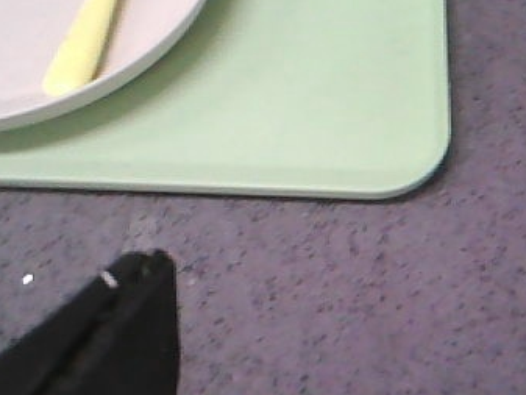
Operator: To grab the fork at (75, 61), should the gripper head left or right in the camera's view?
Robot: left
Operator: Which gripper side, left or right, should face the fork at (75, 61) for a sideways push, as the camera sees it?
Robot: left
